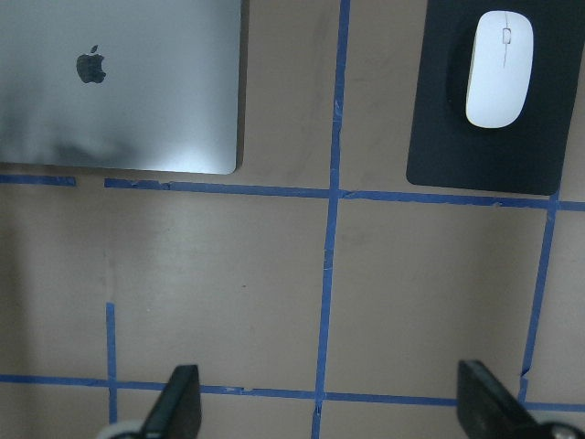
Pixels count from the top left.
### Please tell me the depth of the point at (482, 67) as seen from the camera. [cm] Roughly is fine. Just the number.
41

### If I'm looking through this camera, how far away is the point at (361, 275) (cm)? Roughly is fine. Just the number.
48

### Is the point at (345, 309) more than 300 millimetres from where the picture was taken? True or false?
True

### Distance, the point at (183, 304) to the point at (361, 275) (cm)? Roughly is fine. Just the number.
21

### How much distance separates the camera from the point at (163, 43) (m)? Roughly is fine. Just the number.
0.43

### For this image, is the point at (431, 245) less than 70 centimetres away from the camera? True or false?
True

